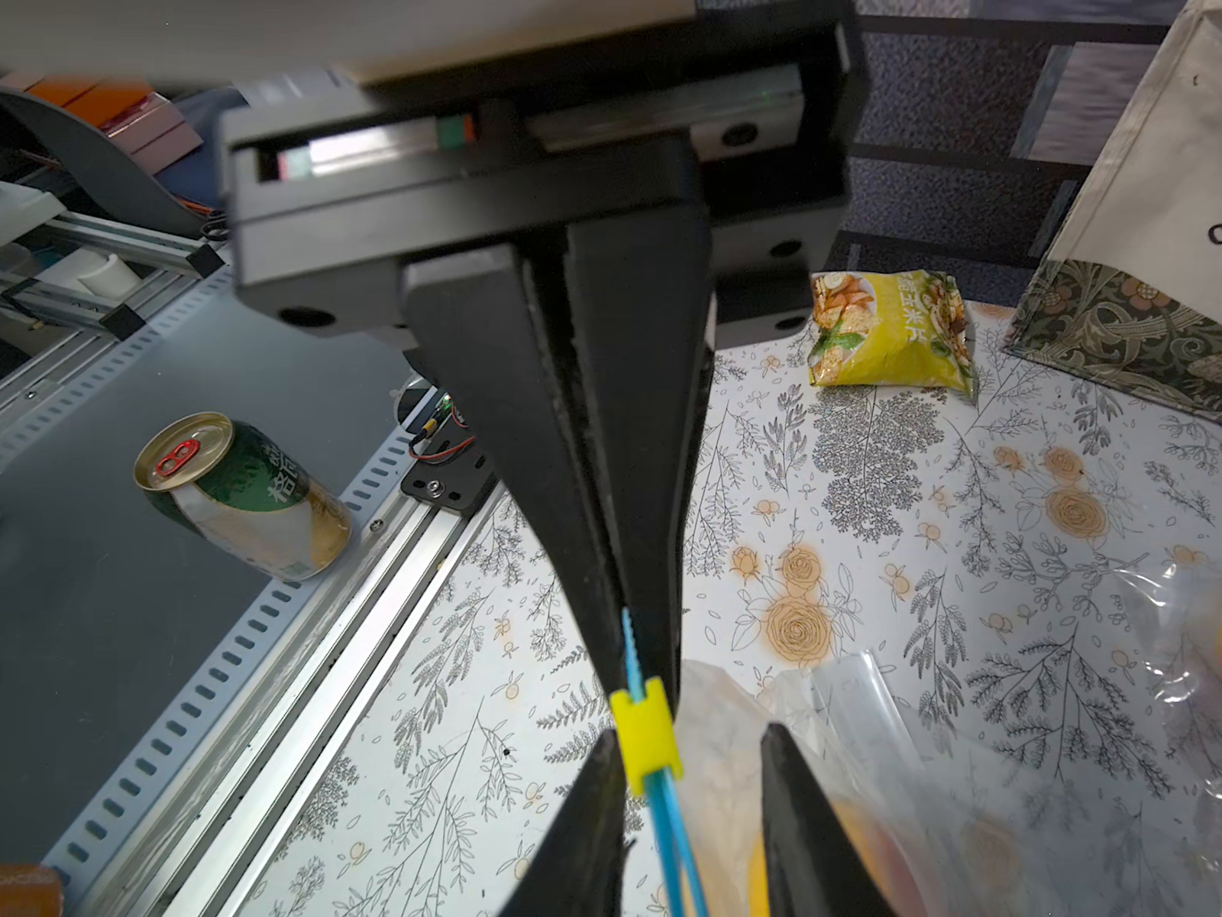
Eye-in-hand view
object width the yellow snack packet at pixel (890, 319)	12.6 centimetres
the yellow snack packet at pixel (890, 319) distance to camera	41.9 centimetres
